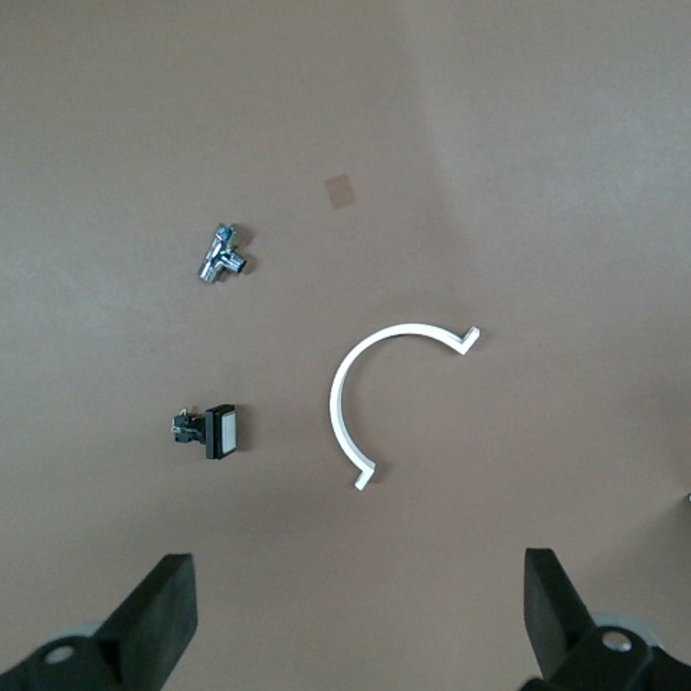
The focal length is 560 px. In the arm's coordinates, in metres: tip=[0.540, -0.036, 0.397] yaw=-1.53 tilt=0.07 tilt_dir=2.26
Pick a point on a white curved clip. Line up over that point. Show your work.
White curved clip: pixel (458, 344)
Where the gripper would land: (410, 361)
Error right in the image ≈ 0.047 m
Error up in the image ≈ 0.018 m
Image right, in the arm's axes = (cos(yaw), sin(yaw)) = (cos(-1.53), sin(-1.53)) = (0.041, -0.999)
Image up, in the arm's axes = (-sin(yaw), cos(yaw)) = (0.999, 0.041)
Move = error right × image right + error up × image up = 0.047 × (0.041, -0.999) + 0.018 × (0.999, 0.041) = (0.020, -0.046) m
Target = tip + move = (0.540, -0.036) + (0.020, -0.046) = (0.560, -0.082) m
Distance to move = √(0.020² + (-0.046)²) = 0.050 m
Lined up before moving (within 0.02 m)? 0.050 ≥ 0.02, so no
